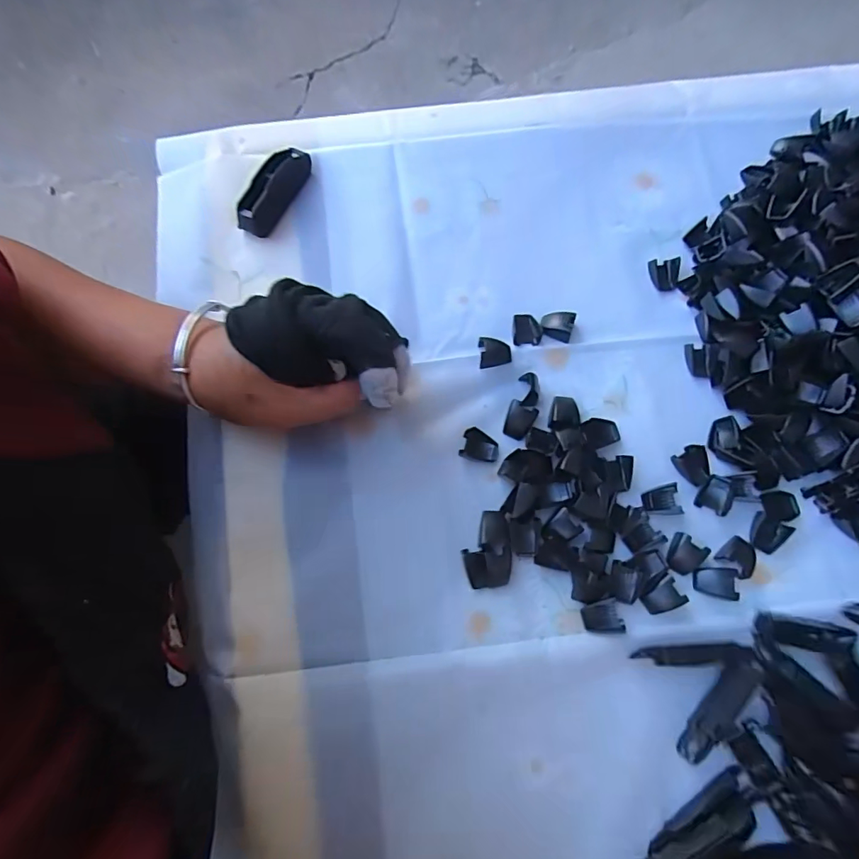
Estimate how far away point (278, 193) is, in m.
0.339
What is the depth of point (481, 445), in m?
0.305
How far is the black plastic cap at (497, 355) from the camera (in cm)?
32.4
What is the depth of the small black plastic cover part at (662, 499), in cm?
30.0
